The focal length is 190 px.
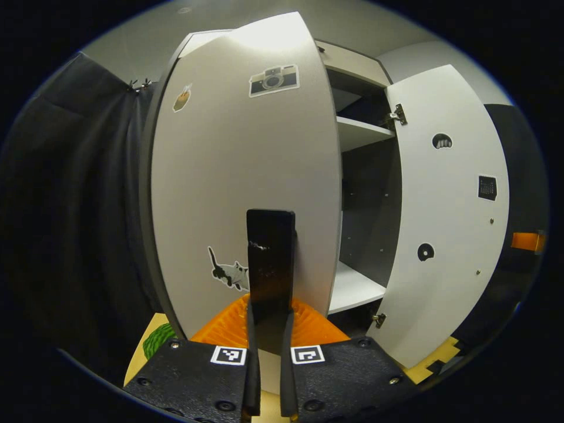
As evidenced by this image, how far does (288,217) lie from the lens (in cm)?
9.6

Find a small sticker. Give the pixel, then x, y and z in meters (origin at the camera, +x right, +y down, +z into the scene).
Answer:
(182, 97), at (-0.084, -0.115, 0.119)

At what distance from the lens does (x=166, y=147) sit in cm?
12.2

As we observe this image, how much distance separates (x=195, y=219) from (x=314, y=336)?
11.7cm

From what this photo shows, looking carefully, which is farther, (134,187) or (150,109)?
(134,187)

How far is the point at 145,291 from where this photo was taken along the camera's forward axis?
2.050ft

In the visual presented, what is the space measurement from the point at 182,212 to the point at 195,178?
3.1 cm

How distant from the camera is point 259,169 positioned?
12.1cm

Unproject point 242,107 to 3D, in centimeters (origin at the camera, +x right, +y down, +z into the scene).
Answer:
(-2.8, -8.9, 11.9)

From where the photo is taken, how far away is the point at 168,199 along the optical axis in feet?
0.414

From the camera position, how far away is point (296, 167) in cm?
11.7

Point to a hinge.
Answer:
(398, 114)

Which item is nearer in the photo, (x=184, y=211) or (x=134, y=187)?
(x=184, y=211)

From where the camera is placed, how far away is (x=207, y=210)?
0.419 feet

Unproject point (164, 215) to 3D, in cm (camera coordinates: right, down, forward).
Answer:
(-9.3, 0.4, 12.7)

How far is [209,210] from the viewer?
128mm

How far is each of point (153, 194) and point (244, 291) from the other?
114 mm

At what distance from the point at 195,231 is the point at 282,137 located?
9.9cm

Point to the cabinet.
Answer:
(355, 64)

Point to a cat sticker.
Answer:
(229, 273)
